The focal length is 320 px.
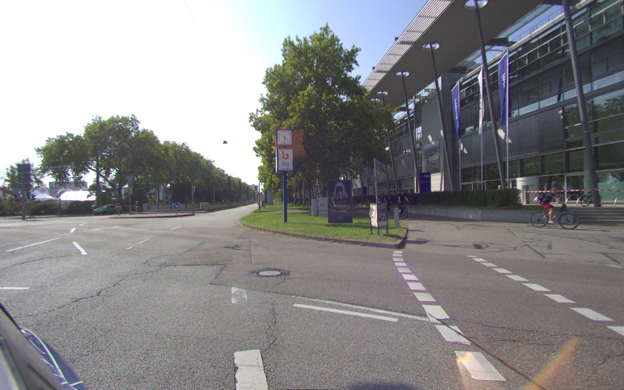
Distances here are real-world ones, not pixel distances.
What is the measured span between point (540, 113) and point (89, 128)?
66.7 m

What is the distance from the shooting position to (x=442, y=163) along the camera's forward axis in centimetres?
4576

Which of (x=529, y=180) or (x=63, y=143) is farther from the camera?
(x=63, y=143)

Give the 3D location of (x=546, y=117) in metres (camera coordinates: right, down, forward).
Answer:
(22.17, -6.87, 30.01)

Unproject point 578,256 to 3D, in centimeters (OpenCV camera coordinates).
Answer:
(709, 158, 847)

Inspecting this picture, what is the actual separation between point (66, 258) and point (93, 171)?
5771 cm

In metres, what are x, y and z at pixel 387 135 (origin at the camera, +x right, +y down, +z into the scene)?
(8.40, -6.00, 34.06)

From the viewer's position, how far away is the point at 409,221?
64.8ft

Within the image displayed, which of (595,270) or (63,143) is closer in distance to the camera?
(595,270)

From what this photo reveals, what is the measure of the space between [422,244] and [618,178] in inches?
984

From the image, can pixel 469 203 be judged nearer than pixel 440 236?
No

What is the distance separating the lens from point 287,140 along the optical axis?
18671 millimetres

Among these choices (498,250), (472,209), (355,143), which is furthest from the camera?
(355,143)

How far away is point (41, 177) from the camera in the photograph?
48.7 m

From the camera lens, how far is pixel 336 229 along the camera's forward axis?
14741 mm

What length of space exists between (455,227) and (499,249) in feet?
20.0

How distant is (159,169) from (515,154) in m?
58.8

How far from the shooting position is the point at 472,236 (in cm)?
1247

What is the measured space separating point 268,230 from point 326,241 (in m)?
4.21

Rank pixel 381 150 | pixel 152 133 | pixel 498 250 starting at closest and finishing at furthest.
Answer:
pixel 498 250, pixel 381 150, pixel 152 133

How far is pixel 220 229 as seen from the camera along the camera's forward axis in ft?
54.6

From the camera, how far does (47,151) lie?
49.9 m

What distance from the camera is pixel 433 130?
155 feet
